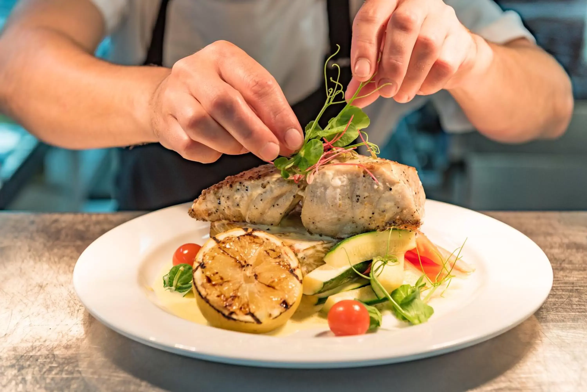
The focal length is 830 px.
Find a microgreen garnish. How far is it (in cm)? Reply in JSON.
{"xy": [331, 134], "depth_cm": 53.0}
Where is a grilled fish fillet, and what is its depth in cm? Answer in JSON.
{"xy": [321, 198], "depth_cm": 51.9}
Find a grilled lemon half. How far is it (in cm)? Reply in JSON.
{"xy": [247, 281], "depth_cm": 45.6}
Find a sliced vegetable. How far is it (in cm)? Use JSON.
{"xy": [370, 246], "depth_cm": 51.4}
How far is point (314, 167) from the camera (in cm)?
52.1
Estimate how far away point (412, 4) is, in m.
0.518
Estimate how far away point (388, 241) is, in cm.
51.1
